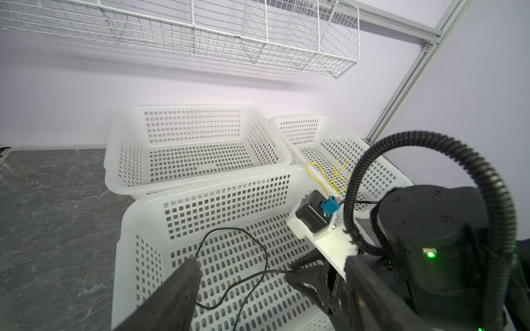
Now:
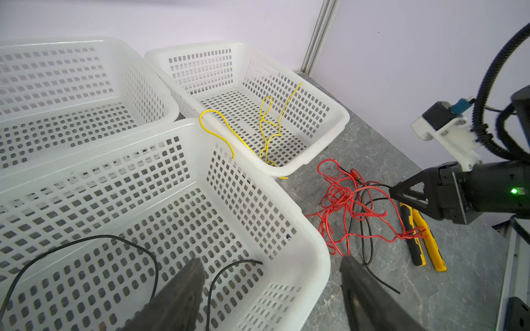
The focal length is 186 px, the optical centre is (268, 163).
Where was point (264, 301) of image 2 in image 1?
hidden
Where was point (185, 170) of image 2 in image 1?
[284, 197]
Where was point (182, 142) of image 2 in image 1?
[290, 179]
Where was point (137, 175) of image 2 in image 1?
[261, 193]
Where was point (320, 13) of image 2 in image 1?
[391, 99]
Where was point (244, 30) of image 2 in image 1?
[329, 107]
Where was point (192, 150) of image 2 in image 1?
[294, 186]
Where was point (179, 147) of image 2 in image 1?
[287, 182]
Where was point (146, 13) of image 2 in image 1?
[274, 94]
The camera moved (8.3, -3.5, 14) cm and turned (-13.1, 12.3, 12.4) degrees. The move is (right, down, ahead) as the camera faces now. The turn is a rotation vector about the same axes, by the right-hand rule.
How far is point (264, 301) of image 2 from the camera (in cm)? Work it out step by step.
Same point in image 1: hidden, so can't triangulate
Estimated depth ≈ 22.5 cm
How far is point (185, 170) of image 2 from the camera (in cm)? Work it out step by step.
Same point in image 1: (284, 197)
Lens distortion: small
Corrected for the turn = (284, 197) rotated by (13.1, -12.3, -12.4) degrees = (246, 154)
Disparity in x = 246 − 185 = 61 px
Pixels from centre = 246 − 268 = -22 px
Depth = (focal length × move right − pixels from centre × move ahead) ÷ disparity = (186 × 8.3 − (-22) × 14) ÷ 61 = (1543.8 − (-308)) ÷ 61 = 1851.8 ÷ 61 = 30.4 cm
